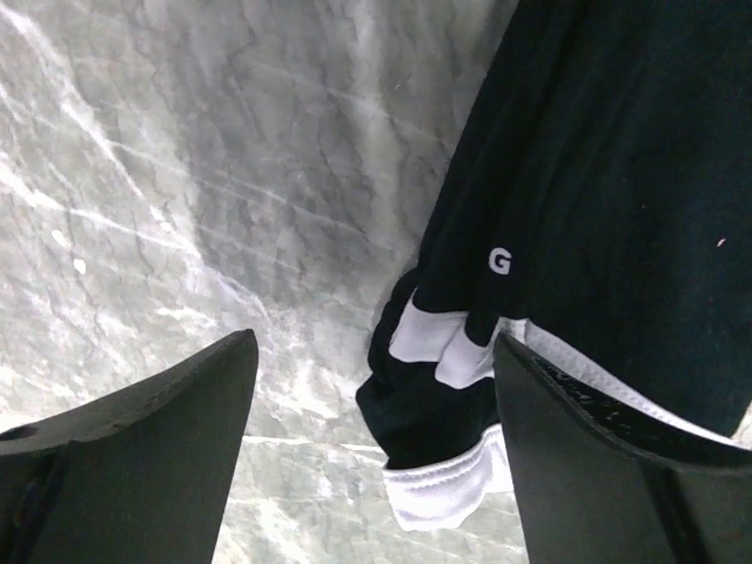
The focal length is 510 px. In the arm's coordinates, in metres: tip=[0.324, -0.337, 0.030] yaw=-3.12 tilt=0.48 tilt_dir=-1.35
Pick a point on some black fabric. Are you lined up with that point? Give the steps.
Black fabric: at (672, 167)
Where the gripper would land: (379, 330)
Offset right in the image ≈ 0.073 m
Offset up in the image ≈ 0.053 m
Image right, in the arm's axes = (cos(yaw), sin(yaw)) = (cos(-3.12), sin(-3.12)) = (-1.000, -0.022)
Image up, in the arm's axes = (-sin(yaw), cos(yaw)) = (0.022, -1.000)
Move = offset right × image right + offset up × image up = 0.073 × (-1.000, -0.022) + 0.053 × (0.022, -1.000) = (-0.072, -0.055) m
Goal = tip + move = (0.324, -0.337) + (-0.072, -0.055) = (0.252, -0.392) m
Distance to move = √((-0.072)² + (-0.055)²) = 0.091 m
Lined up (within 0.02 m)? 0.091 ≥ 0.02, so no
